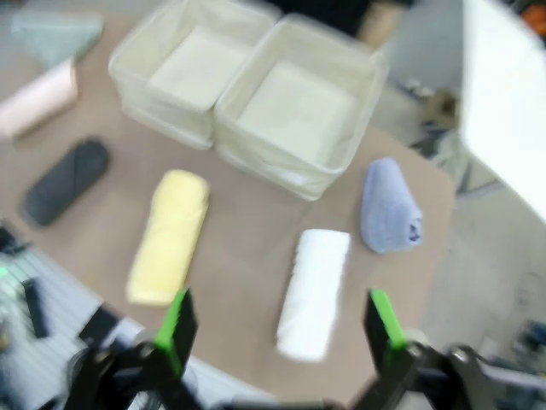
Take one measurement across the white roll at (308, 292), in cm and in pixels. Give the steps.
Physical size ≈ 8.3 cm
Endpoints: (288, 288), (337, 300)
Size in the image = √((337 − 288)² + (300 − 288)²) = 50 px
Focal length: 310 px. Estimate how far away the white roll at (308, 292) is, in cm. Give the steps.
Distance = focal length × physical size / size in the image = 310 × 8.3 / 50 = 51.5 cm
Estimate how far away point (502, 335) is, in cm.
159.7
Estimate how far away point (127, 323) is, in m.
0.608
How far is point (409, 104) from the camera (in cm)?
185.1
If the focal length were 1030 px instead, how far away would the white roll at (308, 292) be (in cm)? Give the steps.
Distance = focal length × physical size / size in the image = 1030 × 8.3 / 50 = 171.0 cm
